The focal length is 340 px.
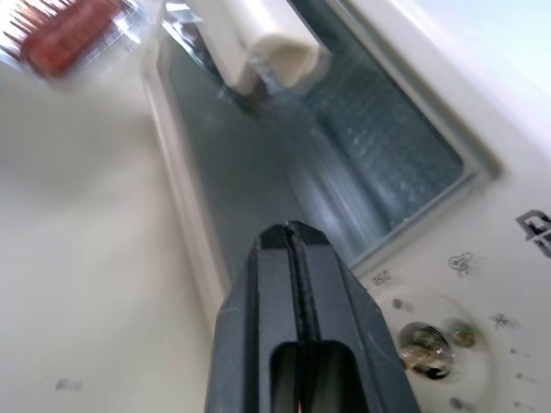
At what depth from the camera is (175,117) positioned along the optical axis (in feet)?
0.798

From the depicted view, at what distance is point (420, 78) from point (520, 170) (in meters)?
0.041

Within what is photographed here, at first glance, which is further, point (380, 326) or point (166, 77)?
point (166, 77)

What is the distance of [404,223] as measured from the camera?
0.116 meters

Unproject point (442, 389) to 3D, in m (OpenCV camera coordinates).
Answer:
(0.052, 0.056, 0.102)

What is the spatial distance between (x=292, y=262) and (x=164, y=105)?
21.4 centimetres

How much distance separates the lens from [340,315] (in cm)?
6.3

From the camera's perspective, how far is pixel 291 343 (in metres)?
0.059

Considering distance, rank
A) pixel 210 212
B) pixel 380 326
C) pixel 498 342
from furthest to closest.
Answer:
pixel 210 212, pixel 498 342, pixel 380 326

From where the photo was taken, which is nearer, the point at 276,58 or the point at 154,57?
the point at 276,58

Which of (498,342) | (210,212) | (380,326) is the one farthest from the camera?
(210,212)

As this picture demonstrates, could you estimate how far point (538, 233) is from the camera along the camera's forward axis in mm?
81

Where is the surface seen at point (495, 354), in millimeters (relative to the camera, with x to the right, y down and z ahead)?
(61, 40, 91)

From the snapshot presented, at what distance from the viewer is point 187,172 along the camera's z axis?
22.2 centimetres

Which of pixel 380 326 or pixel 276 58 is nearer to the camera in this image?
pixel 380 326

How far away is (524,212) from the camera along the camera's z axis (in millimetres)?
83

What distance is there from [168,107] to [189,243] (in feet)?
0.361

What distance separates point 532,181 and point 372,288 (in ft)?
0.194

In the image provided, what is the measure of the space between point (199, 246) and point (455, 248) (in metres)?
0.137

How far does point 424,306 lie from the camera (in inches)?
4.17

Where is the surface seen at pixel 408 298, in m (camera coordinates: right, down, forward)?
(0.045, 0.030, 0.110)

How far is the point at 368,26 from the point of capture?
11.6 centimetres
